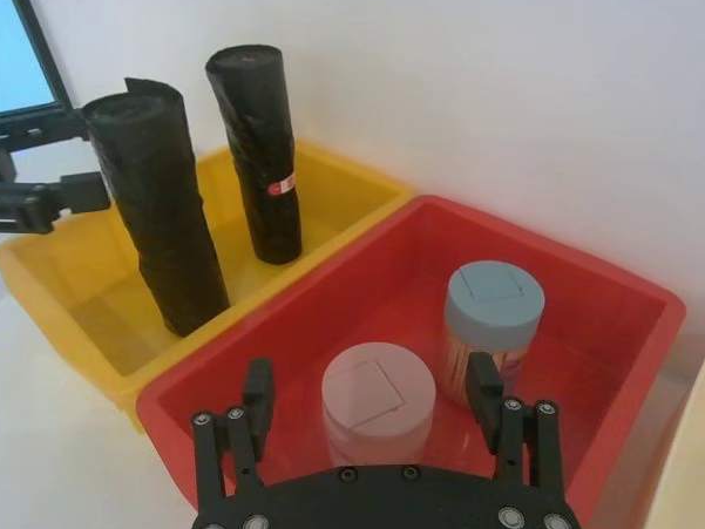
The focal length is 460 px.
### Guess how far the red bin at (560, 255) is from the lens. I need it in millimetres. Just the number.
280

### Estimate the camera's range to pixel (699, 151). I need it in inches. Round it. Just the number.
9

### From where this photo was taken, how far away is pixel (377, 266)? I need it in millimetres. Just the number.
310

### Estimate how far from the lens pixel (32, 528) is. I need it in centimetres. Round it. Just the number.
23

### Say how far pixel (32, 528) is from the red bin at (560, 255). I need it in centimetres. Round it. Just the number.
33

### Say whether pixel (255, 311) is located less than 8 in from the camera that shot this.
no

